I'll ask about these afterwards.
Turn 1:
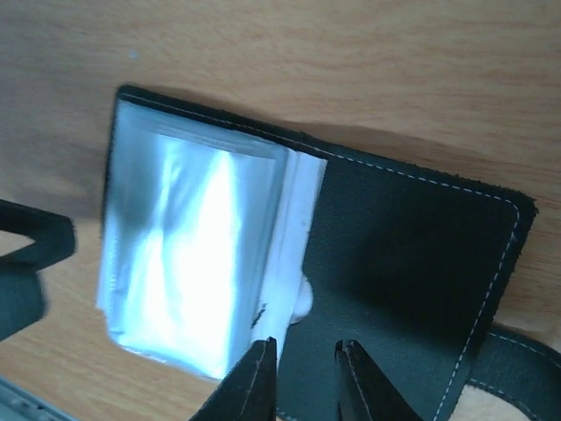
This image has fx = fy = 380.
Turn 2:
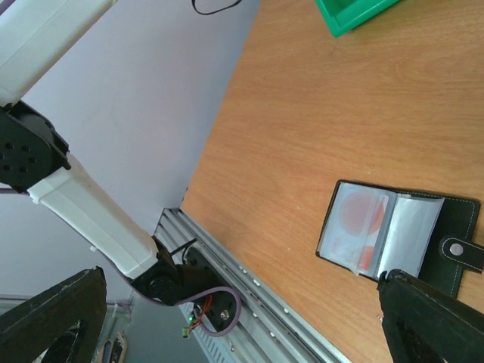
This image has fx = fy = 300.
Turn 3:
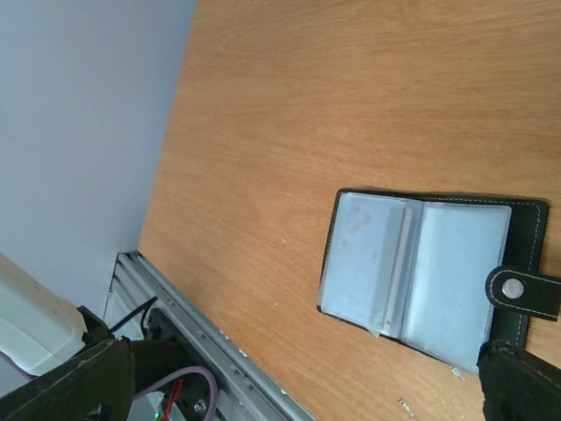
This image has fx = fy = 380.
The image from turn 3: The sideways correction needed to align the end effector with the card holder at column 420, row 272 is 3 inches to the right.
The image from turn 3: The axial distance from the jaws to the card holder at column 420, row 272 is 5 inches.
